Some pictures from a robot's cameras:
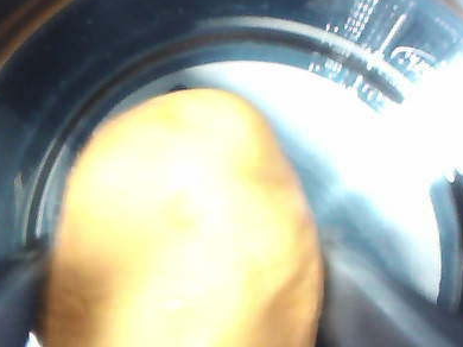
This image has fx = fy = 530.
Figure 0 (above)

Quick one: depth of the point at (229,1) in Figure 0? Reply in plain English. 6.2 in.
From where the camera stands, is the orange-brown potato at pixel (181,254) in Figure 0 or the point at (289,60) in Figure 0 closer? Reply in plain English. Going with the orange-brown potato at pixel (181,254) in Figure 0.
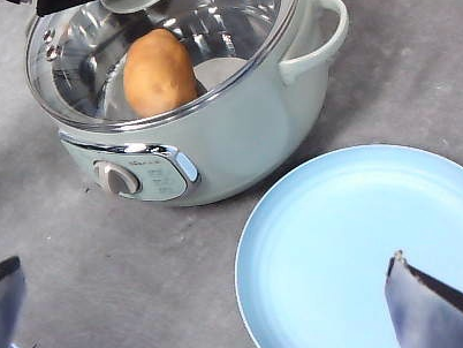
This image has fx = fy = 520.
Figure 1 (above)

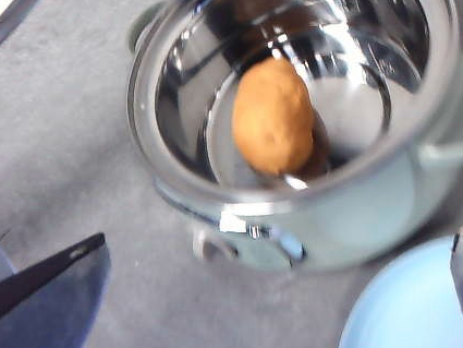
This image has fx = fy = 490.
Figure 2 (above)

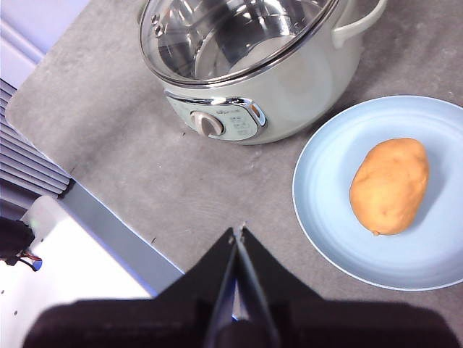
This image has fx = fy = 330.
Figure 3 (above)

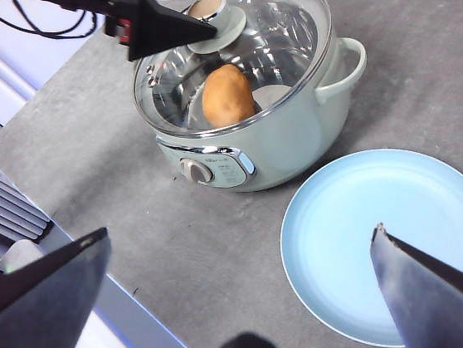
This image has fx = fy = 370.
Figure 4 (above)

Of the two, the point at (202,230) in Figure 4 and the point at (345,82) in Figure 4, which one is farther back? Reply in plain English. Probably the point at (202,230) in Figure 4.
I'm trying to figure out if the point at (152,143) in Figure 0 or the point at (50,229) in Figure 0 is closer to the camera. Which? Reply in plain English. The point at (152,143) in Figure 0 is closest.
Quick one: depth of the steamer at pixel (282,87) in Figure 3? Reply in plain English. Close to 12.5 in.
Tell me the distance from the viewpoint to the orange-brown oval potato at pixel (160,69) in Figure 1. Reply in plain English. Around 17.2 in.
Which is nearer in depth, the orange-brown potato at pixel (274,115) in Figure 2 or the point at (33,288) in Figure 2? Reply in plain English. The point at (33,288) in Figure 2 is closer.
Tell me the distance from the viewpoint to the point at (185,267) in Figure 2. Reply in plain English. About 17.8 in.
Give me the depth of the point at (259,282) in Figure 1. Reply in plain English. That's 16.2 in.
